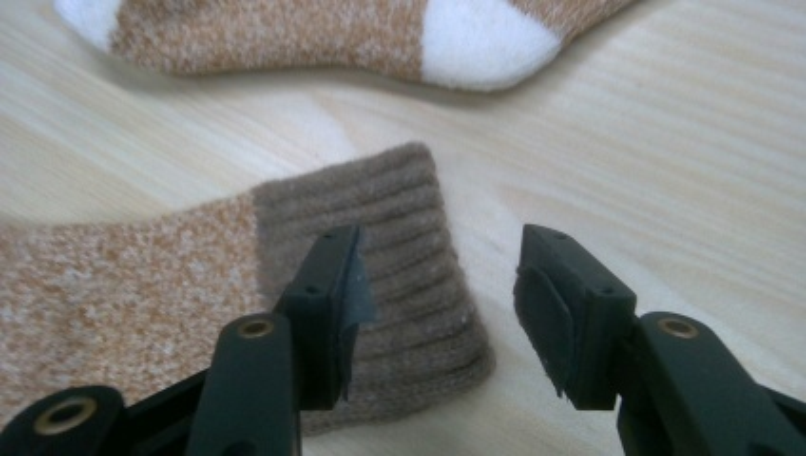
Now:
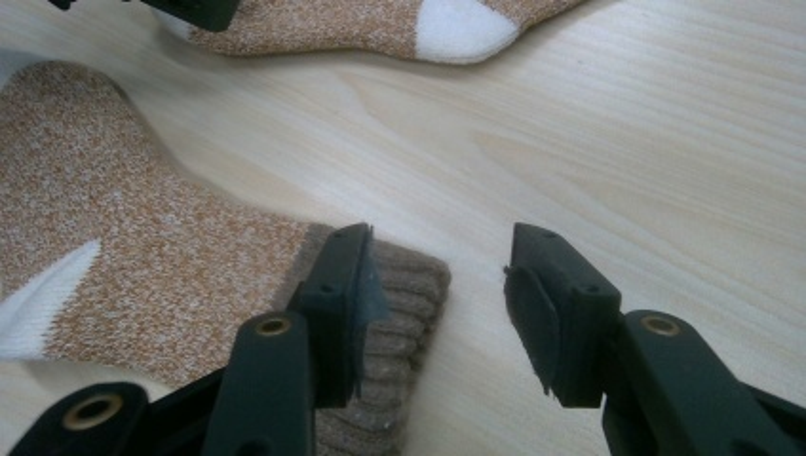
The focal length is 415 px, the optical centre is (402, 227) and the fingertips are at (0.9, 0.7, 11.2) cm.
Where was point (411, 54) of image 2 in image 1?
[416, 77]
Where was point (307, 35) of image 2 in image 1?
[273, 47]
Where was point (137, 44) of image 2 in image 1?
[47, 52]
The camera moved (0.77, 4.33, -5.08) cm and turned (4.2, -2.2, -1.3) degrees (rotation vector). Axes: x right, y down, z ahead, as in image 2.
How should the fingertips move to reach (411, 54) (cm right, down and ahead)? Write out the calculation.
In image 1: (416, 77)
Lens distortion: small
With the camera's turn undone = (416, 77) rotated by (-4.2, 2.2, 1.3) degrees = (434, 111)
Shift in y = 111 − 54 = 57 px
Pixels from centre = 111 − 227 = -116 px
Depth = (focal length × move down − pixels from centre × move ahead) / shift = (415 × 4.33 − (-116) × (-5.08)) / 57 = (1796.95 − 589.28) / 57 = 1207.67 / 57 = 21.2 cm
Right of the camera = (x − centre x) × depth / focal length = (411 − 402) × 21.2 / 415 = 0.5 cm
Down from the camera = (y − centre y) × depth / focal length = (54 − 227) × 21.2 / 415 = -8.8 cm
From the fingertips = (right, down, depth) − fingertips = (0.5, -8.8, 21.2) − (0.9, 0.7, 11.2) = (-0.4, -9.5, 10.0) cm
Is that point where the fingertips would close? no
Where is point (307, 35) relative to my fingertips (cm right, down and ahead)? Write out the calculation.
In image 1: (273, 47)
Lens distortion: small
With the camera's turn undone = (273, 47) rotated by (-4.2, 2.2, 1.3) degrees = (297, 81)
Shift in y = 81 − 35 = 46 px
Pixels from centre = 81 − 227 = -146 px
Depth = (focal length × move down − pixels from centre × move ahead) / shift = (415 × 4.33 − (-146) × (-5.08)) / 46 = (1796.95 − 741.68) / 46 = 1055.27 / 46 = 22.9 cm
Right of the camera ≈ -5.3 cm
Down from the camera ≈ -10.8 cm
From the fingertips = (right, down, depth) − fingertips = (-5.3, -10.8, 22.9) − (0.9, 0.7, 11.2) = (-6.2, -11.5, 11.7) cm
Is that point where the fingertips would close? no
